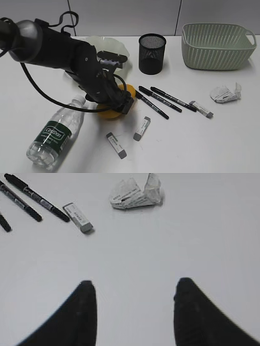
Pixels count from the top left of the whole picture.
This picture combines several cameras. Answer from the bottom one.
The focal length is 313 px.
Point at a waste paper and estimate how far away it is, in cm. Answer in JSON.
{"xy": [136, 193], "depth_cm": 43.0}
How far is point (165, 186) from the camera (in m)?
0.466
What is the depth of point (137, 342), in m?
0.326
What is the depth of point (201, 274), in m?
0.375
